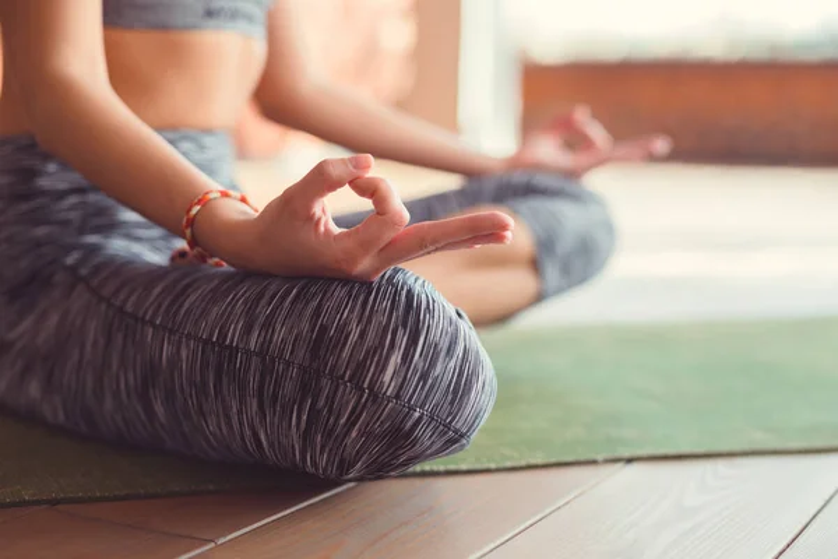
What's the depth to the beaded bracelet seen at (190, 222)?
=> 1.08 m.
